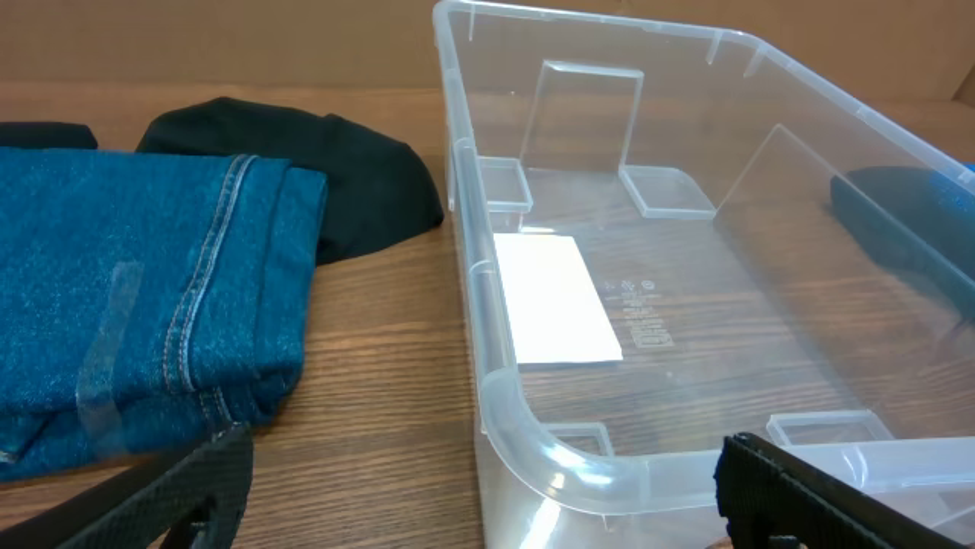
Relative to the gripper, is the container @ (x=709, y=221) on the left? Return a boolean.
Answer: false
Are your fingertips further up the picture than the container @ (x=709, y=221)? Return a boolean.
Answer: false
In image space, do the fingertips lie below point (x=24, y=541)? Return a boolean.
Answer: false
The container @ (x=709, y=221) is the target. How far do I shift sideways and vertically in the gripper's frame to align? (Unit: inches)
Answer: right by 7.7 and down by 3.1
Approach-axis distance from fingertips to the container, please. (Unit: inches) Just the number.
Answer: 13.6
